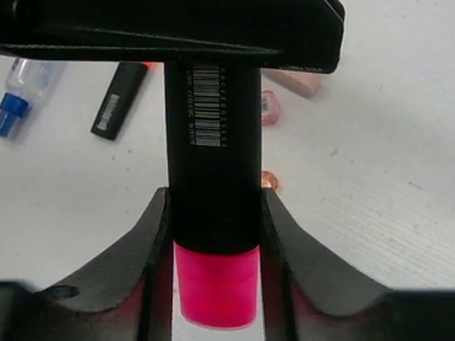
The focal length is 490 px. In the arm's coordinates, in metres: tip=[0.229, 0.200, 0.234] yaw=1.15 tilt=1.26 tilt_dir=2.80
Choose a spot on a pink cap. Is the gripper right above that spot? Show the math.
Pink cap: pixel (216, 289)
Going straight down, the gripper lands at: (220, 188)
Offset right in the picture ≈ -0.003 m
Offset up in the picture ≈ -0.029 m
Picture right, in the arm's axes = (cos(yaw), sin(yaw)) = (cos(1.15), sin(1.15)) = (0.408, 0.913)
Picture up, in the arm's axes = (-sin(yaw), cos(yaw)) = (-0.913, 0.408)
Move = offset right × picture right + offset up × picture up = -0.003 × (0.408, 0.913) + (-0.029) × (-0.913, 0.408) = (0.025, -0.015) m
Target = tip + move = (0.229, 0.200) + (0.025, -0.015) = (0.254, 0.185) m
Length of the move = √(0.025² + (-0.015)²) = 0.029 m
Lined up (within 0.02 m)? 0.029 ≥ 0.02, so no
